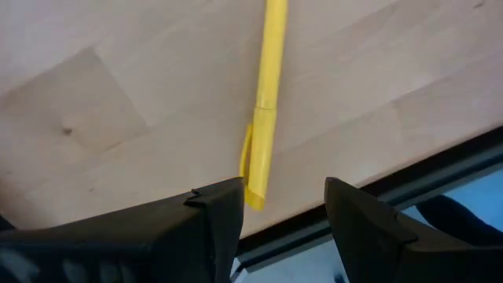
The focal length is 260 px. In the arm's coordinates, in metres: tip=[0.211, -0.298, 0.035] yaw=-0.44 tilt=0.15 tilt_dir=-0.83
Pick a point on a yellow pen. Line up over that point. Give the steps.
Yellow pen: at (266, 102)
Where the gripper would land: (267, 164)
Offset right in the picture: about -0.001 m
Offset up in the picture: about 0.034 m
Picture right, in the arm's axes = (cos(yaw), sin(yaw)) = (cos(-0.44), sin(-0.44)) = (0.905, -0.426)
Picture up, in the arm's axes = (-sin(yaw), cos(yaw)) = (0.426, 0.905)
Move = offset right * picture right + offset up * picture up = -0.001 * (0.905, -0.426) + 0.034 * (0.426, 0.905) = (0.014, 0.031) m
New position = tip + move = (0.211, -0.298) + (0.014, 0.031) = (0.225, -0.267) m
Distance to move = sqrt(0.014^2 + 0.031^2) = 0.034 m
Lined up already (within 0.02 m)? 0.034 >= 0.02, so no
